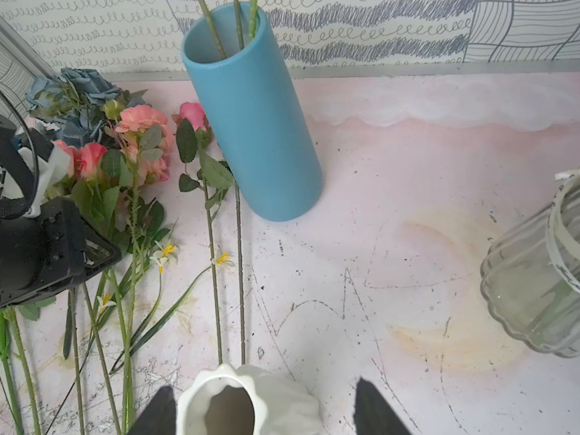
<question>Distance and direction, both horizontal and vertical, from the gripper's aim to the small white vase located at [232, 429]? No need to be exact.</question>
<answer>Left by 1 inch, down by 4 inches</answer>
<question>What move in the gripper's own frame would carry the fingertips to the blue vase located at [246, 92]? No need to be exact.</question>
<answer>Left by 1 inch, up by 2 inches, forward by 8 inches</answer>
<question>How much further along its pointing direction must the tool tip go to reach the level of the small white vase located at [232, 429]? No need to be exact.</question>
<answer>2 inches</answer>
